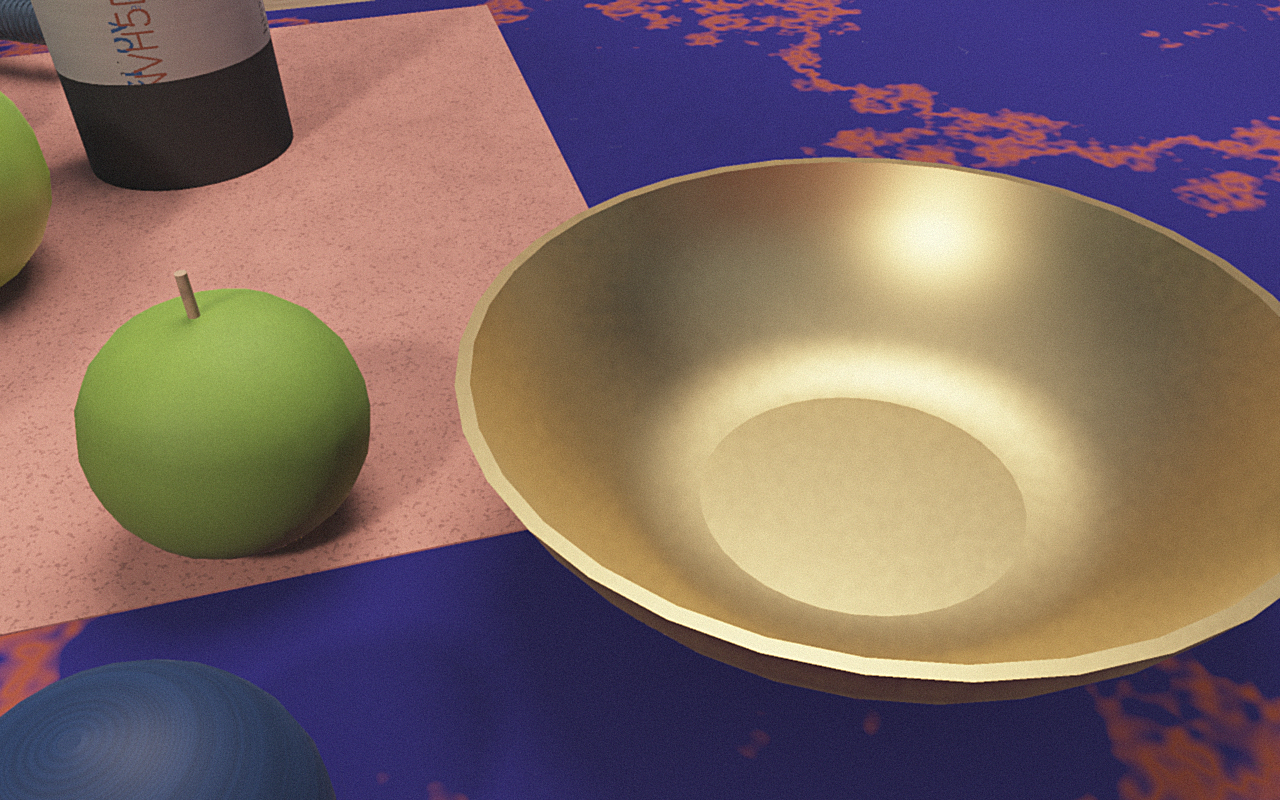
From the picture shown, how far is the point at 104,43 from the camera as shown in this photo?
0.363 meters

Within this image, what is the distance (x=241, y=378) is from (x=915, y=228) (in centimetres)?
17.6

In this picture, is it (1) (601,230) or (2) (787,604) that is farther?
(1) (601,230)

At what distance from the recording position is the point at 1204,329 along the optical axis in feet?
0.798

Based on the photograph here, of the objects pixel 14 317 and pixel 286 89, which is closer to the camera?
pixel 14 317

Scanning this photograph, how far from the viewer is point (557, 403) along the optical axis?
0.248 metres

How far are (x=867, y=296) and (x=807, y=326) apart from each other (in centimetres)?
1.8

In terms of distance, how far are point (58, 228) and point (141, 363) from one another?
0.650ft

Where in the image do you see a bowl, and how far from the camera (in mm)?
[888, 425], 270 mm

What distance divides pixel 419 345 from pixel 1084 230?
0.181 m

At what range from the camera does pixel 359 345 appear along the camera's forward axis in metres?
0.312

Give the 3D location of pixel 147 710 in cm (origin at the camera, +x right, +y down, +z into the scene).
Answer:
(-6.6, 4.2, 14.6)

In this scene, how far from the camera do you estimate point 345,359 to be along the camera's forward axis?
23.6 centimetres

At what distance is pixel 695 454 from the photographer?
0.861ft

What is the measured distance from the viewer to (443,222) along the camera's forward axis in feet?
1.216

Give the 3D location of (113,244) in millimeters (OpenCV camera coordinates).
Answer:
(-177, -52, 365)

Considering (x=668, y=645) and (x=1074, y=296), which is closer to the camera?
(x=668, y=645)

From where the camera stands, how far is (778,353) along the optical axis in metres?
0.288
